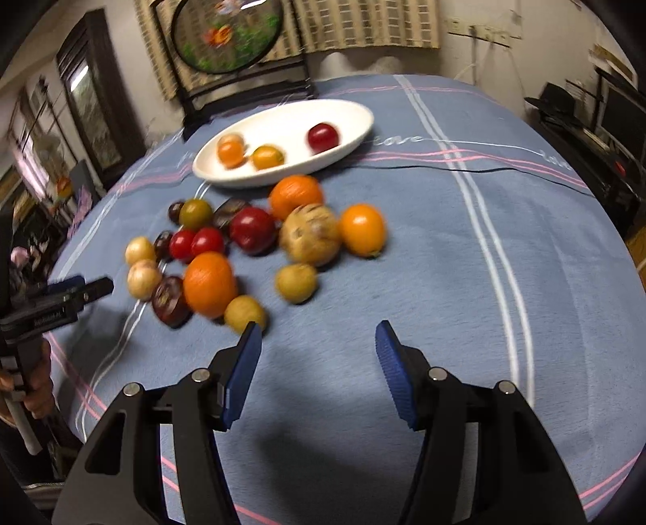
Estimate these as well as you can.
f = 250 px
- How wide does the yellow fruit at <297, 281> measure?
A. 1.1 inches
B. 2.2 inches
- A
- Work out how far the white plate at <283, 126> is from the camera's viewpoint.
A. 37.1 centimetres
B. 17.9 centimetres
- A
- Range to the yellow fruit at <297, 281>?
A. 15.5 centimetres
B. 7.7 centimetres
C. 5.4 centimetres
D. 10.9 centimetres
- A
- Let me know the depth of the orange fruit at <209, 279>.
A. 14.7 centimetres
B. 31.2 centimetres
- A
